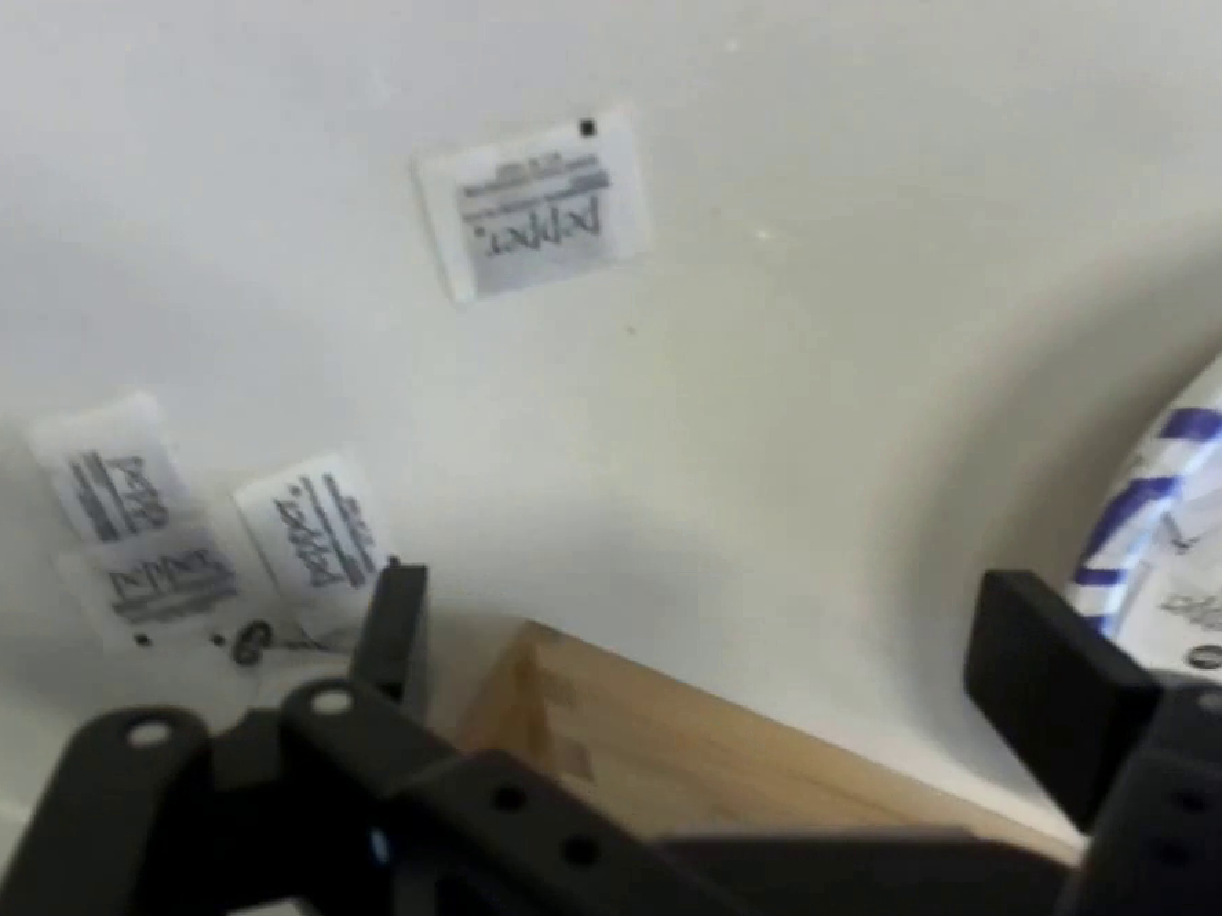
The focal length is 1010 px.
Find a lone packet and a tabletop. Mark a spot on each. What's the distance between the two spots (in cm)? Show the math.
Lone packet: at (536, 205), depth ≈ 18.3 cm
Tabletop: at (831, 345), depth ≈ 20.1 cm
Difference in the image plane ≈ 6.3 cm
Depth difference = 20.1 − 18.3 = 1.8 cm
Total distance = √(difference in the image plane² + depth difference²) = √(6.3² + 1.8²) = 6.6 cm
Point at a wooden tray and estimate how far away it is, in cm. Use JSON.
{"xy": [708, 738], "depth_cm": 22.1}
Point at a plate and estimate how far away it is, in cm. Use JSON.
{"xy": [1168, 460], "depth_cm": 17.9}
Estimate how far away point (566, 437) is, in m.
0.20
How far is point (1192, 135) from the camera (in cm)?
18.9
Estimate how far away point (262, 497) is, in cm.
20.4
